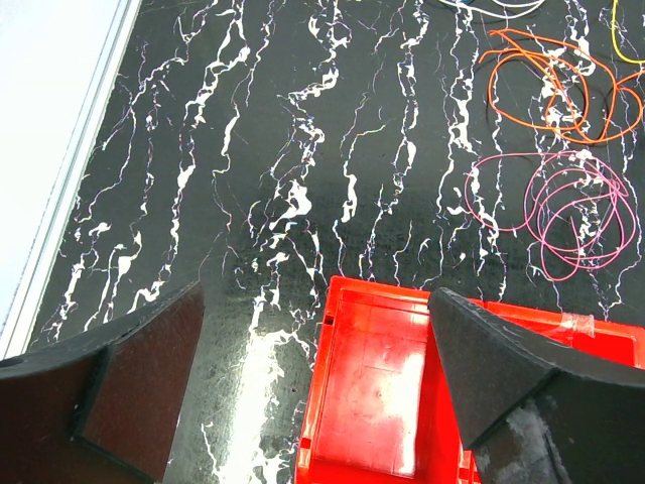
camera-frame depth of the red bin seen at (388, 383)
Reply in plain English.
Seen from the camera, the red bin seen at (388, 383) lies at a depth of 0.359 metres.
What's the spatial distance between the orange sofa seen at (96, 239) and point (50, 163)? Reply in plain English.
I don't see the orange sofa anywhere in the frame.
